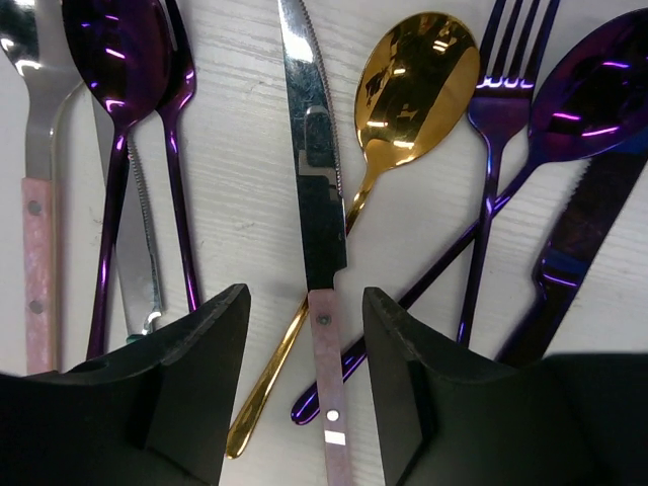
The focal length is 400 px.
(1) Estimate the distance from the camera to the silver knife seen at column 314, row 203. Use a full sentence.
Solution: The distance from the camera to the silver knife seen at column 314, row 203 comes out to 159 millimetres.
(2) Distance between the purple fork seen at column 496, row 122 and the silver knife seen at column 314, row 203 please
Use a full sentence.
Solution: The estimated distance from the silver knife seen at column 314, row 203 to the purple fork seen at column 496, row 122 is 75 millimetres.
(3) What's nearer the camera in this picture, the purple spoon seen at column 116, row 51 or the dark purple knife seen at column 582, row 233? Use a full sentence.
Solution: Of the purple spoon seen at column 116, row 51 and the dark purple knife seen at column 582, row 233, the one in front from the camera's view is the purple spoon.
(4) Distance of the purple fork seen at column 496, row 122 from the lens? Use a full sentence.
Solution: The picture puts the purple fork seen at column 496, row 122 at a depth of 146 millimetres.
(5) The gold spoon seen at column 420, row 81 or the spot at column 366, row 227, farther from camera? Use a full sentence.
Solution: Of the pair the gold spoon seen at column 420, row 81 and the spot at column 366, row 227, the one farther out is the spot at column 366, row 227.
